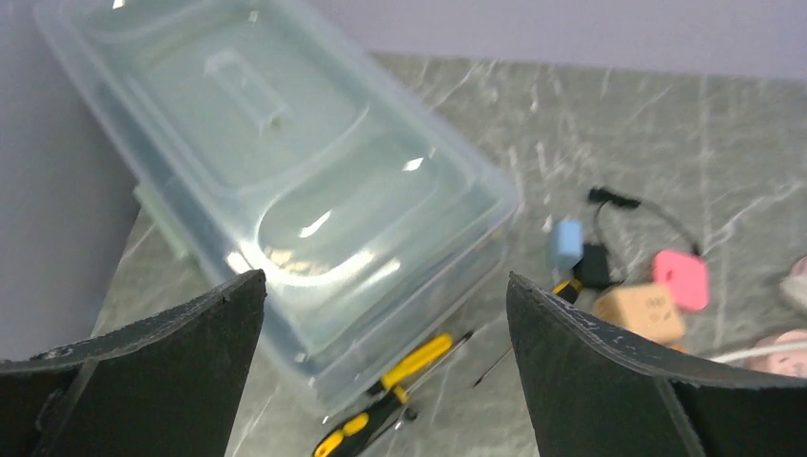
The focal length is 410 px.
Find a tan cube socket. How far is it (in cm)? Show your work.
Pixel: (637, 307)
Opposite edges: (609, 292), (683, 324)
Size in the image = sqrt((683 - 609)^2 + (324 - 292)^2) = 81 px
Actual size ≈ 7.5 cm
Distance from the camera = focal length * actual size / size in the image = 410 * 7.5 / 81 = 38.0 cm
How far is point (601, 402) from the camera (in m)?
0.08
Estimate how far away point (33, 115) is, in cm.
37.6
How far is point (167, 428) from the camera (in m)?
0.09
